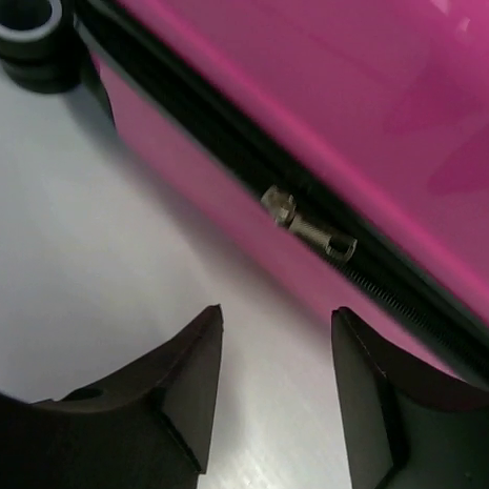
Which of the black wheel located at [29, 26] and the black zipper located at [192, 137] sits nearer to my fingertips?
black zipper

